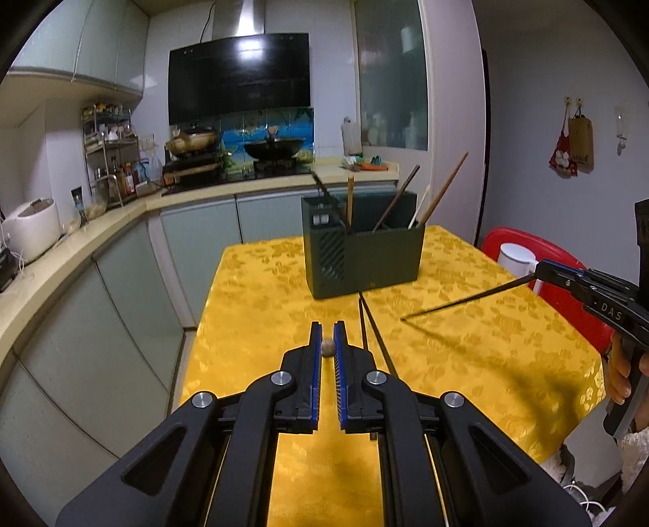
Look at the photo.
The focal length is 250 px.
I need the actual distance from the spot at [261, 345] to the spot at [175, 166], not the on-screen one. 105.6 cm
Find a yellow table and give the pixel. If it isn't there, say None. [259, 292]
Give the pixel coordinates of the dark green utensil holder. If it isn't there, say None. [360, 259]
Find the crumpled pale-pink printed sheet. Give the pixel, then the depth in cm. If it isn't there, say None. None
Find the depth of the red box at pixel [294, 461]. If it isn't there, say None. None
